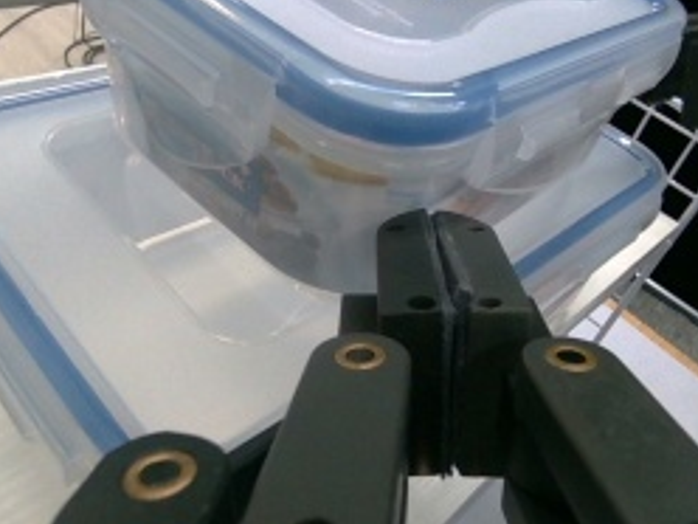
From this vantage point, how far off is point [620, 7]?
14.7 centimetres.

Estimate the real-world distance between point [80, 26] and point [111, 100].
211.8 centimetres.

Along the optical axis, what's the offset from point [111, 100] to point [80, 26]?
183.9 centimetres.

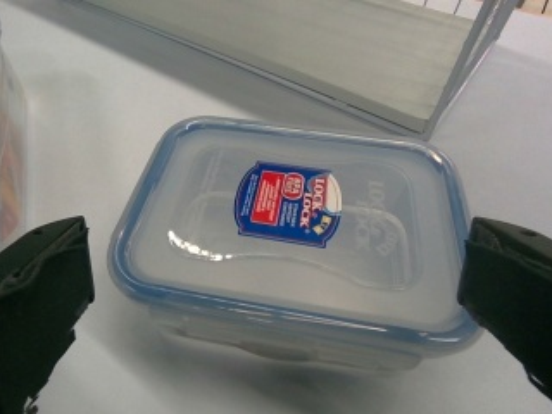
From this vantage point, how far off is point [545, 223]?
20.8 centimetres.

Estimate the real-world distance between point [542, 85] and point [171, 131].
27.4 centimetres.

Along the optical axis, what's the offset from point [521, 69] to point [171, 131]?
-13.6 centimetres.

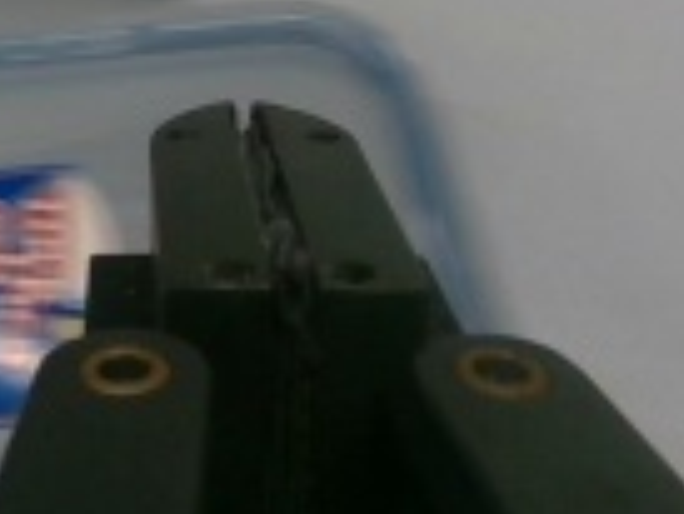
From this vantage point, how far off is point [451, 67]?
22.4 centimetres.

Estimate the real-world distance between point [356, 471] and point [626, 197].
14.2 centimetres.

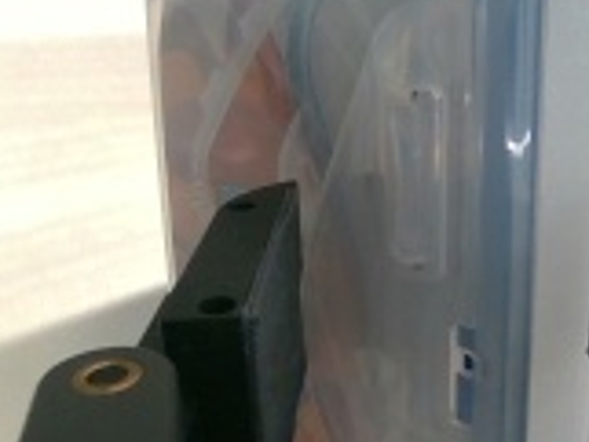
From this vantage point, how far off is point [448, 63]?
10.5 centimetres.

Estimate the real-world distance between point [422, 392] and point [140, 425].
6.4 centimetres.

